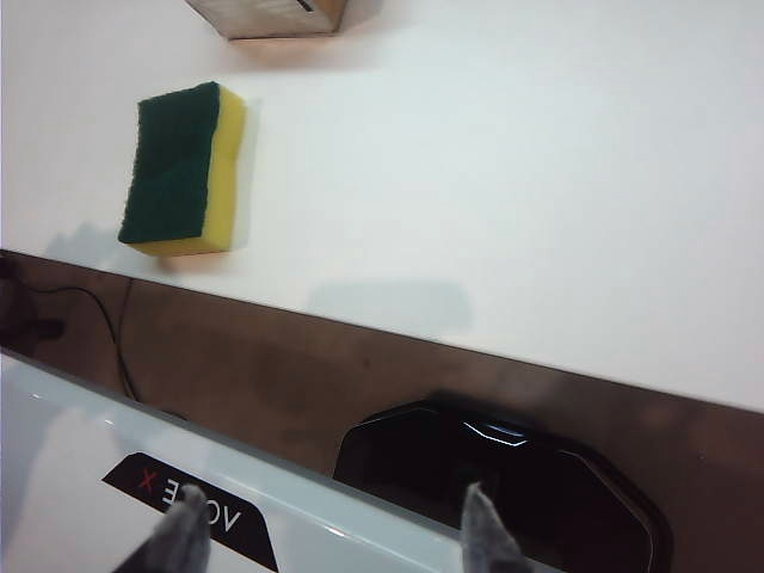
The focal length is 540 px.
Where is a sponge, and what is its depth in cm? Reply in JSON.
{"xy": [182, 199], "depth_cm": 33.9}
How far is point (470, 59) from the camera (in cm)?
29.5
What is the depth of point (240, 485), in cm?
31.4
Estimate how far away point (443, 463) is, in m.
0.929
